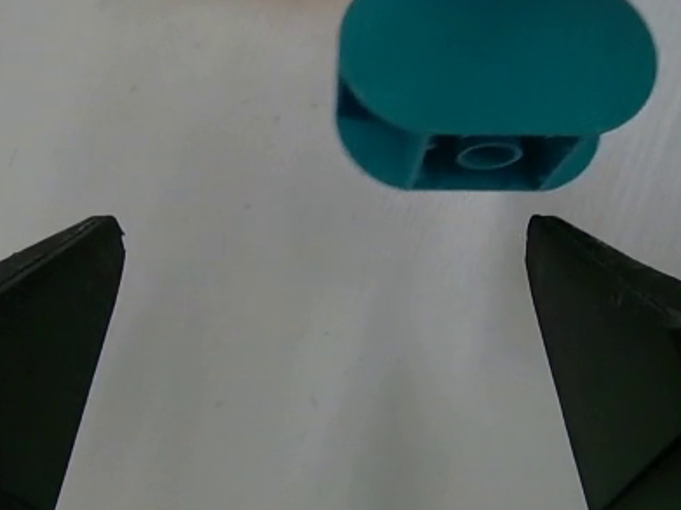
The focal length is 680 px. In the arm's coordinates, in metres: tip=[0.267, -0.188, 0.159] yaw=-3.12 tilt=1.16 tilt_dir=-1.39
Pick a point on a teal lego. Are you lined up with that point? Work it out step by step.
Teal lego: at (488, 77)
Spot straight below the gripper: (452, 277)
Offset right in the image ≈ 0.041 m
Offset up in the image ≈ 0.024 m
Image right, in the arm's axes = (cos(yaw), sin(yaw)) = (cos(-3.12), sin(-3.12)) = (-1.000, -0.022)
Image up, in the arm's axes = (-sin(yaw), cos(yaw)) = (0.022, -1.000)
Move = offset right × image right + offset up × image up = 0.041 × (-1.000, -0.022) + 0.024 × (0.022, -1.000) = (-0.040, -0.025) m
New position = tip + move = (0.267, -0.188) + (-0.040, -0.025) = (0.227, -0.213) m
Length of the move = √((-0.040)² + (-0.025)²) = 0.047 m
Lined up (within 0.02 m)? 0.047 ≥ 0.02, so no
